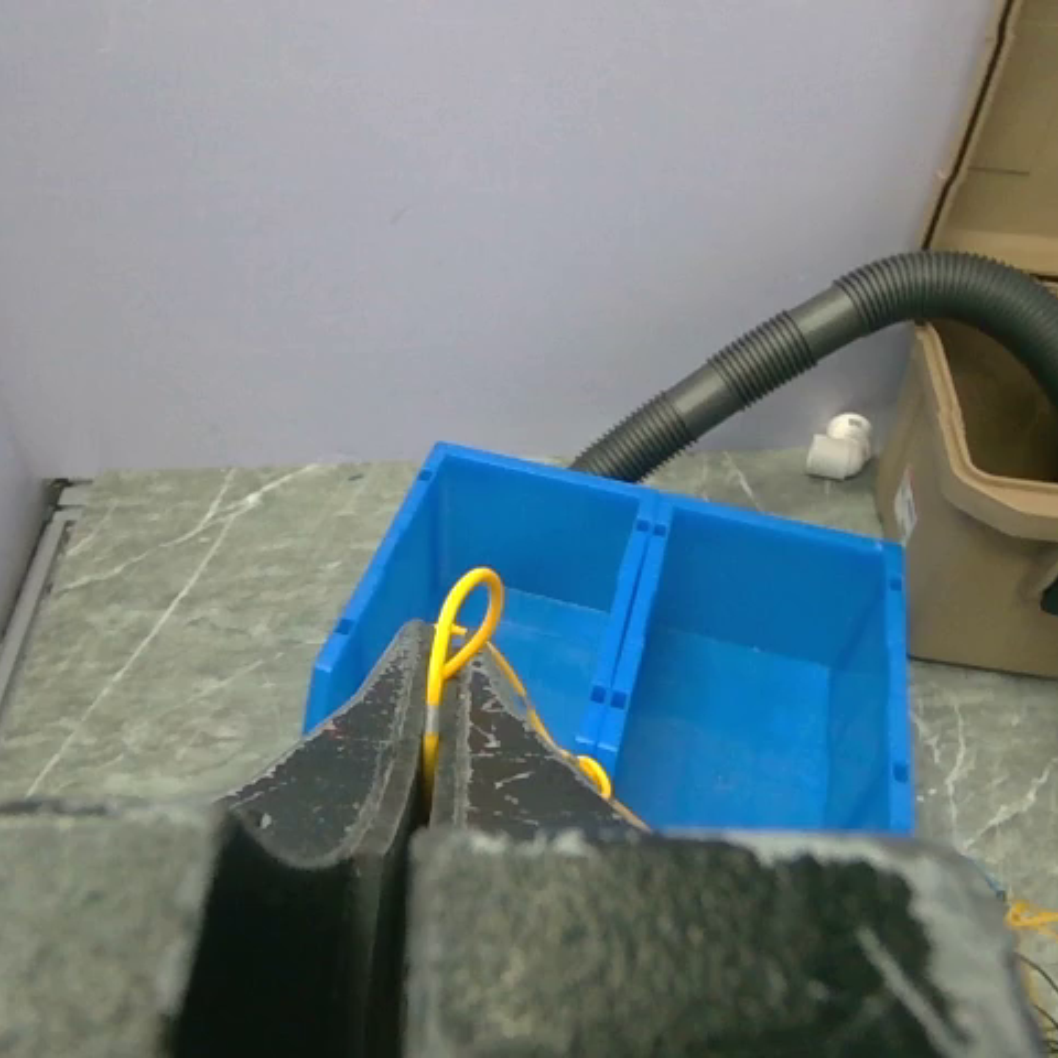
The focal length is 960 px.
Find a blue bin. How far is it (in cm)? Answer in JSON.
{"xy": [702, 629], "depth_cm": 66.1}
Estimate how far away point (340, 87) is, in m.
0.612
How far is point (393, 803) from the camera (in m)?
0.083
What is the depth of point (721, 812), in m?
0.572
